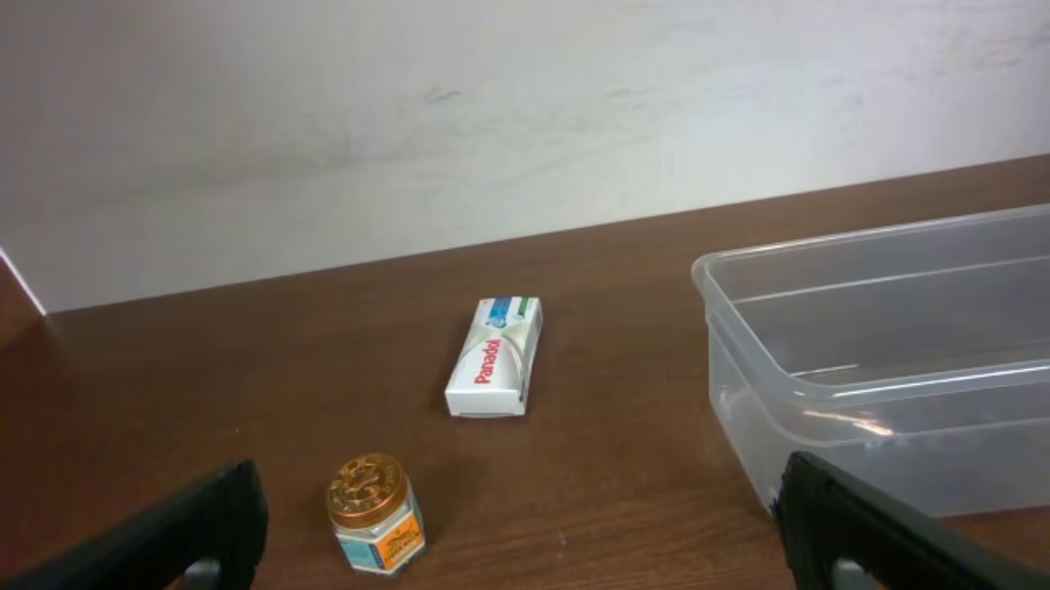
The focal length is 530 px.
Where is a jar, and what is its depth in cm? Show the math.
Pixel: (373, 508)
Edge pixels: (335, 530), (416, 502)
Span in the image = √((416 − 335)² + (530 − 502)²) = 86 px
Physical span ≈ 3.9 cm
Depth = focal length × physical span / span in the image = 530 × 3.9 / 86 = 24.0 cm
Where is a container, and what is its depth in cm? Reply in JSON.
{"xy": [880, 325], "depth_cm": 34.0}
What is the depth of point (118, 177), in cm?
55.9
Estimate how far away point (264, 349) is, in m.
0.48
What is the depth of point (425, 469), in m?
0.33
